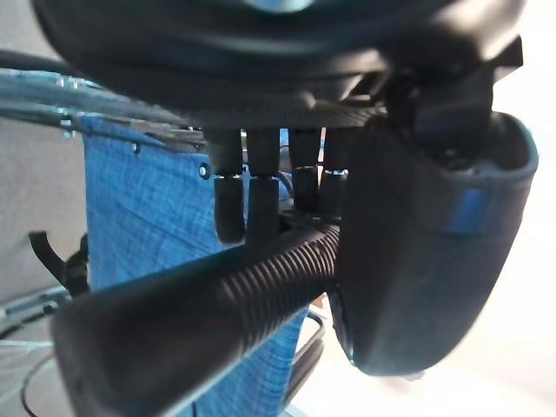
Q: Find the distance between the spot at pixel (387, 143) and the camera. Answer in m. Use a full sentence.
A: From the lens, the spot at pixel (387, 143) is about 0.064 meters away.
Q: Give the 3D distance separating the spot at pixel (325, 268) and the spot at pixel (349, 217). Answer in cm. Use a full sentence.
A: The direct distance between the spot at pixel (325, 268) and the spot at pixel (349, 217) works out to 1.9 centimeters.
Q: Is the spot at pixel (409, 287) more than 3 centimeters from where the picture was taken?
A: Yep
